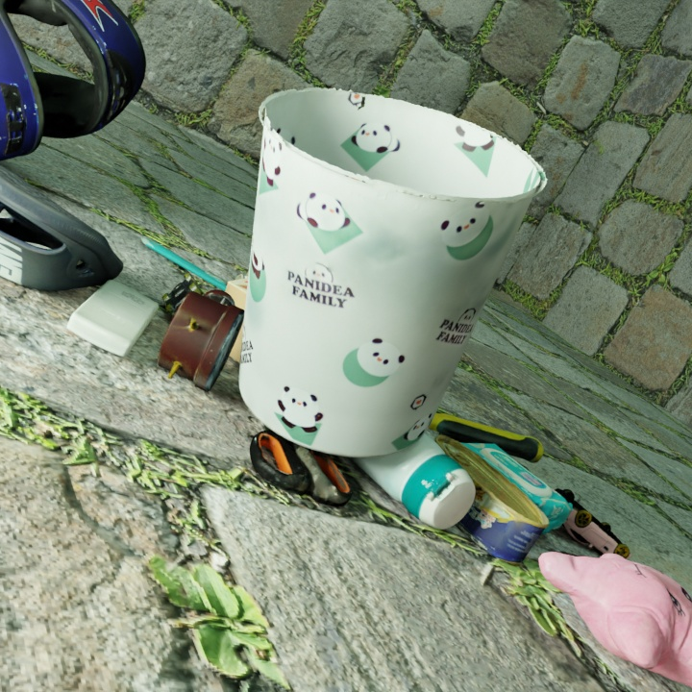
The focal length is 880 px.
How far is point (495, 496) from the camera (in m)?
0.837
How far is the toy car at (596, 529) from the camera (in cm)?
100.4
